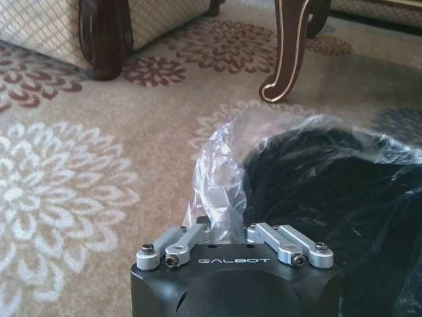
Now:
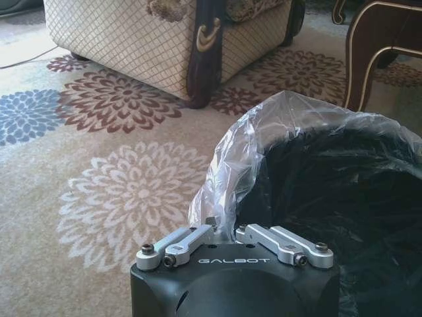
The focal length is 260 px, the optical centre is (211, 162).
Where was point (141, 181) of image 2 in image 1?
[12, 176]
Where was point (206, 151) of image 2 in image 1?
[112, 130]
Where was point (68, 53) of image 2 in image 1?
out of view
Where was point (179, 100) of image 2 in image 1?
[79, 70]
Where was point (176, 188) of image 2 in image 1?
[66, 181]
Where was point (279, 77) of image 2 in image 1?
[206, 46]
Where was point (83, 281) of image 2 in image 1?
out of view
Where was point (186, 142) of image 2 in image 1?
[86, 120]
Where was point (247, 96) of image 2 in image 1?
[169, 66]
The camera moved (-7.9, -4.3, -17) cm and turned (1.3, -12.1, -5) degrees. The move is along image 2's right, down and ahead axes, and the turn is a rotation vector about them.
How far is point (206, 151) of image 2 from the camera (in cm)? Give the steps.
Match in image 1: (112, 130)
Lens distortion: small
Without the rotation = (112, 130) rotated by (-1.3, 12.1, 5) degrees = (174, 132)
Shift in x = 174 − 206 = -32 px
Pixels from centre = 174 − 211 = -37 px
Depth = (focal length × move right − pixels from centre × move ahead) ÷ shift = (260 × (-7.9) − (-37) × (-17)) ÷ (-32) = (-2054 − 629) ÷ (-32) = -2683 ÷ (-32) = 83.8 cm
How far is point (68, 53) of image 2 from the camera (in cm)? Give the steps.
Match in image 1: out of view, so can't triangulate
Depth ≈ 138.3 cm
